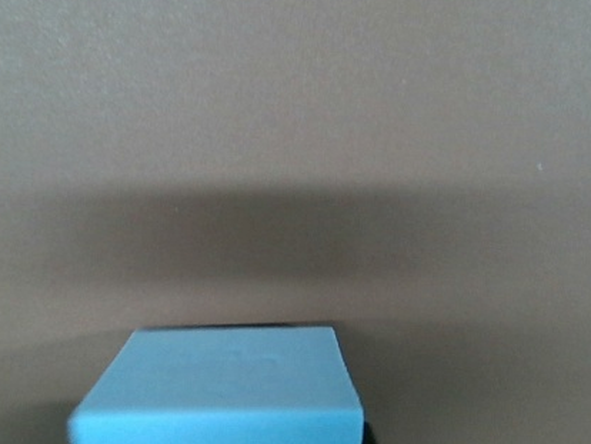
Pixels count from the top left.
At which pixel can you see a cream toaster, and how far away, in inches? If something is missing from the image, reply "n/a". n/a
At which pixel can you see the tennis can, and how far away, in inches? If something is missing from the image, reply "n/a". n/a
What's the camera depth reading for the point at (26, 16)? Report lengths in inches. 5.5 inches
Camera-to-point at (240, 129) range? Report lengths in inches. 6.3 inches
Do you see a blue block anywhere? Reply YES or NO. YES
